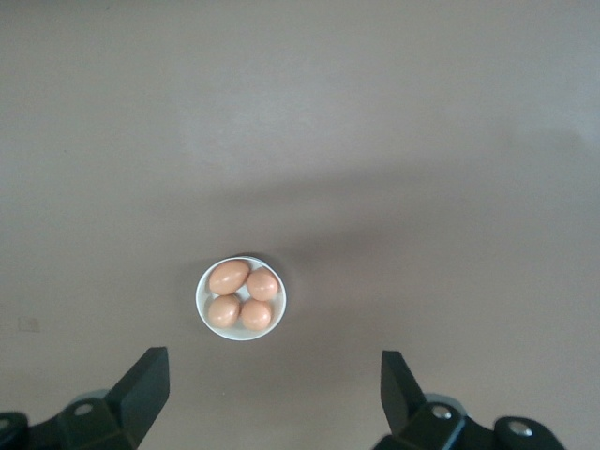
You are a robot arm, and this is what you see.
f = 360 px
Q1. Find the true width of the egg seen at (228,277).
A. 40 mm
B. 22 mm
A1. A

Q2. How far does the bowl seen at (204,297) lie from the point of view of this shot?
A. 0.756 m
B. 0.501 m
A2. B

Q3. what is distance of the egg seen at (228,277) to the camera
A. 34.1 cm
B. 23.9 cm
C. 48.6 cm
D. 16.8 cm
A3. C

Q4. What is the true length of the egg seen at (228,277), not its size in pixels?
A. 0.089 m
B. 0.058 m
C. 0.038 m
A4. B

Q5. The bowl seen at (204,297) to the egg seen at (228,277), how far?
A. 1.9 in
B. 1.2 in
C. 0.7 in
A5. A

